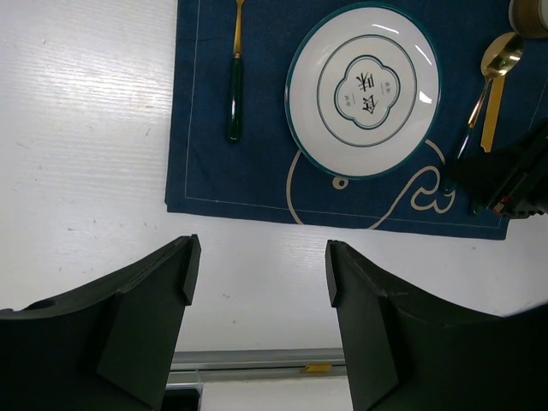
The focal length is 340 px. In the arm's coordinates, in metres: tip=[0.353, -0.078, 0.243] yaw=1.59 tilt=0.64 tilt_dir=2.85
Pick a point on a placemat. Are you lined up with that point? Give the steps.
Placemat: pixel (258, 179)
Spot straight below the gripper: (222, 167)
Error right in the picture ≈ 0.039 m
Error up in the picture ≈ -0.015 m
Picture right, in the arm's axes = (cos(yaw), sin(yaw)) = (cos(1.59), sin(1.59)) = (-0.019, 1.000)
Picture up, in the arm's axes = (-sin(yaw), cos(yaw)) = (-1.000, -0.019)
Move = error right · picture right + error up · picture up = 0.039 · (-0.019, 1.000) + (-0.015) · (-1.000, -0.019) = (0.014, 0.039) m
Goal = tip + move = (0.353, -0.078) + (0.014, 0.039) = (0.367, -0.039) m
Length of the move = √(0.014² + 0.039²) = 0.041 m
Lined up (within 0.02 m)? 0.041 ≥ 0.02, so no
